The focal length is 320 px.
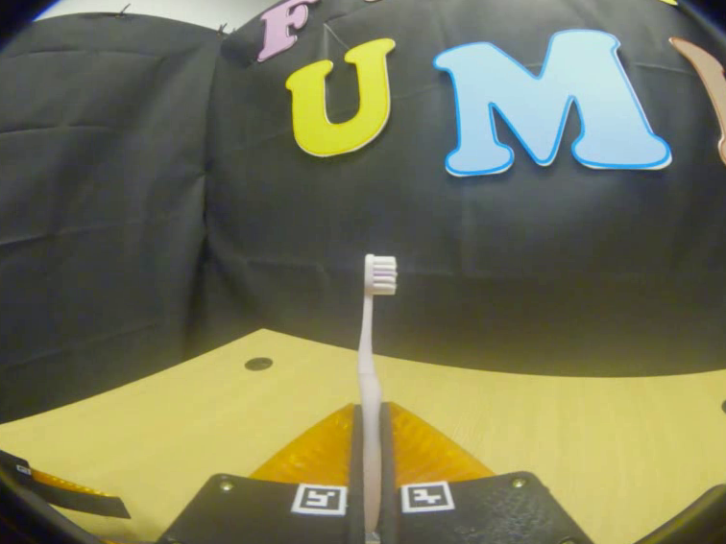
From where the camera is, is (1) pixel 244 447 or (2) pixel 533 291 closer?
(1) pixel 244 447

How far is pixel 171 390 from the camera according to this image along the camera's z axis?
403mm

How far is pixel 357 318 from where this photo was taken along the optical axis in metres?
0.624

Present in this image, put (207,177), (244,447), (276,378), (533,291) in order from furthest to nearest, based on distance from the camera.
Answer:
(207,177) > (276,378) > (533,291) > (244,447)

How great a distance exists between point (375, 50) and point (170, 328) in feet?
3.415

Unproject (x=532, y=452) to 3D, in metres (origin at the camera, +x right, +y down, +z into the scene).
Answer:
(0.192, 0.235, 0.255)

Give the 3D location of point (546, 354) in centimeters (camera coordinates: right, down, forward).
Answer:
(30.1, 15.4, 42.4)

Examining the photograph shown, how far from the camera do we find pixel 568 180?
1.169 ft

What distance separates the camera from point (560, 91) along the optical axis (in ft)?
1.040

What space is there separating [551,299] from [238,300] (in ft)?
2.586

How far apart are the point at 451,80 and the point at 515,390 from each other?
24.02 inches

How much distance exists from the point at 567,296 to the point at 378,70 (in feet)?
2.010

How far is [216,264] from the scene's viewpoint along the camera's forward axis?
893mm

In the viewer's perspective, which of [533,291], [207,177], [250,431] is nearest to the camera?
[250,431]

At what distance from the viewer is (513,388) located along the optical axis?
1.356 ft

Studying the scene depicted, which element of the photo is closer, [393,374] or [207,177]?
[393,374]

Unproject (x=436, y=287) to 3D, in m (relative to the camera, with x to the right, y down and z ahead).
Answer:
(0.127, 0.030, 0.522)

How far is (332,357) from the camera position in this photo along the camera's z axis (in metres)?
0.573

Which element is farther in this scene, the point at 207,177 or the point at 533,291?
the point at 207,177

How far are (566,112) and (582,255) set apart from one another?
0.811ft

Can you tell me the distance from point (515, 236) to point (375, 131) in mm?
353

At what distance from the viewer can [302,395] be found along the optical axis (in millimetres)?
429

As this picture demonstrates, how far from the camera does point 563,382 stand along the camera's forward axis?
0.398 m
